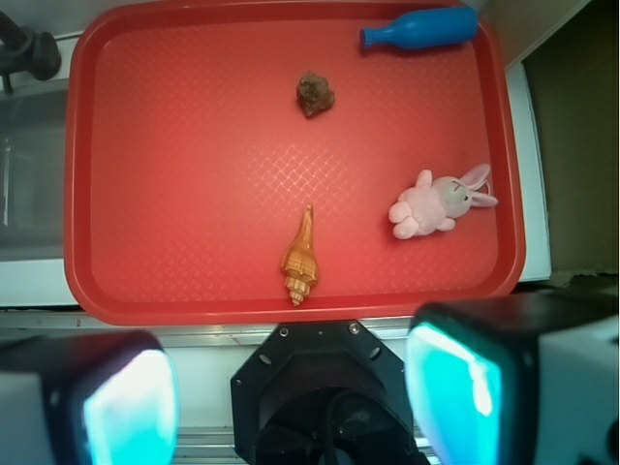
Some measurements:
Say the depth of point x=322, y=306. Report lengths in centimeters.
27.4 cm

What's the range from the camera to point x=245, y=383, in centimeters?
26.5 cm

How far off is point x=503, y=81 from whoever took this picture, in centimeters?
28.5 cm

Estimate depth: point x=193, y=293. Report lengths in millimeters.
289 mm

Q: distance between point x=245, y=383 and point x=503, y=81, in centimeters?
36.0 cm

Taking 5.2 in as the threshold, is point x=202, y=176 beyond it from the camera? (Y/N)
Y

